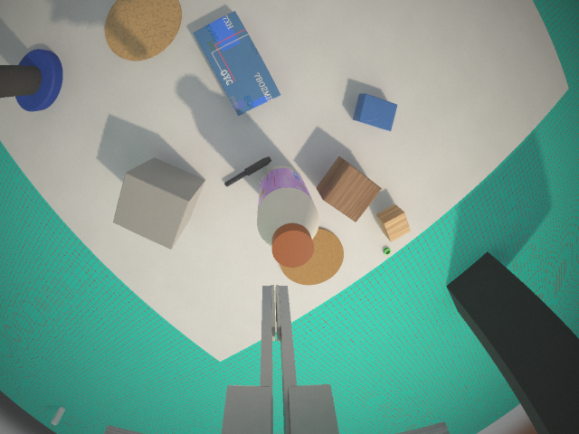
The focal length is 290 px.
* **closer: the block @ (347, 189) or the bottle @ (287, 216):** the bottle
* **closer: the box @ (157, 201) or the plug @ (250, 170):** the box
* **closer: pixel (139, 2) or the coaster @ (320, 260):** pixel (139, 2)
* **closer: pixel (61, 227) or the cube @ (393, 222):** the cube @ (393, 222)
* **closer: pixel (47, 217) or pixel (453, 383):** pixel (47, 217)
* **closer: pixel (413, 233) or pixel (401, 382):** pixel (413, 233)
